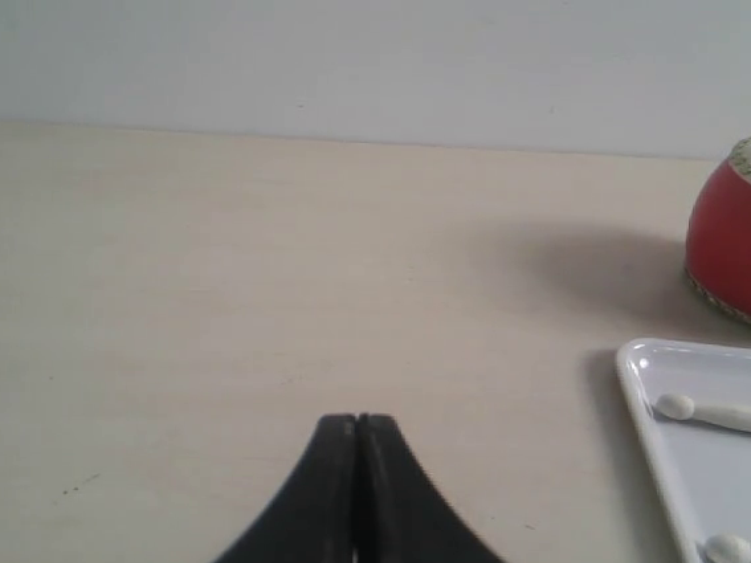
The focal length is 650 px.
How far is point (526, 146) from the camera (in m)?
0.679
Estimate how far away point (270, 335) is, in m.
0.412
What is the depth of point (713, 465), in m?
0.348
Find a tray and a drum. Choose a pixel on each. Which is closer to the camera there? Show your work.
Tray: pixel (717, 476), depth ≈ 34.3 cm
Drum: pixel (734, 241), depth ≈ 43.4 cm
Depths: 34.3 < 43.4
Closer to the camera: tray
